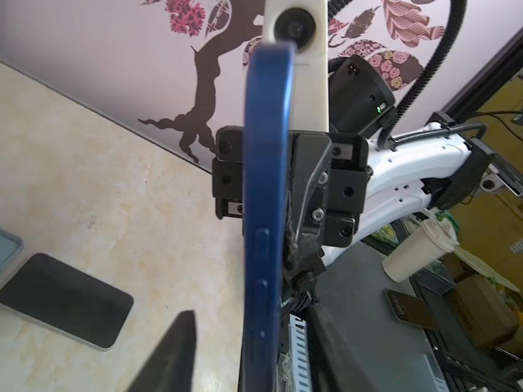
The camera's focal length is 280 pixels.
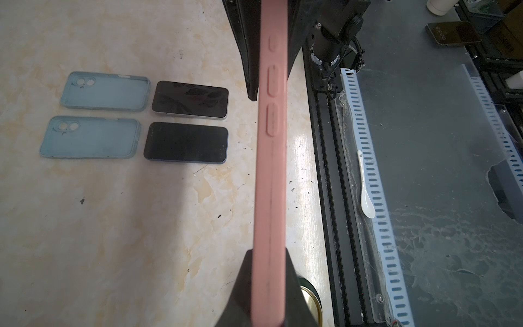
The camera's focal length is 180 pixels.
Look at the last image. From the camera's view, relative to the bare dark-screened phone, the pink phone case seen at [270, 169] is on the right.
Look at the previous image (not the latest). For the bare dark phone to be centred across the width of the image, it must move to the right.
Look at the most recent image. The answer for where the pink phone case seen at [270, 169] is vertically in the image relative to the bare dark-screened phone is down.
